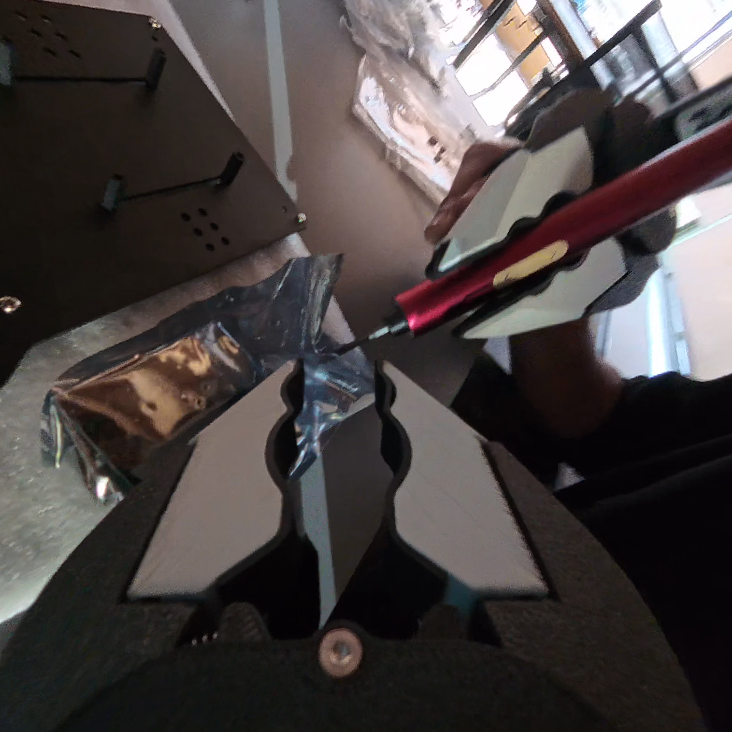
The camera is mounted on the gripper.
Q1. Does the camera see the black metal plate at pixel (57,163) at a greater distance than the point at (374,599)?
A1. nope

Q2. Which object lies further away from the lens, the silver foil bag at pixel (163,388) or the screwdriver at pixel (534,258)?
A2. the screwdriver

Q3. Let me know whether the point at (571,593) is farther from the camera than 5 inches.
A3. nope

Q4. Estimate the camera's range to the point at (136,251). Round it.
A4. ~16 centimeters

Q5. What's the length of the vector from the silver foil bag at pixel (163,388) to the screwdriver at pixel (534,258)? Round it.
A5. ~14 centimeters

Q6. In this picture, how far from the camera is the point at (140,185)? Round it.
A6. ~17 centimeters

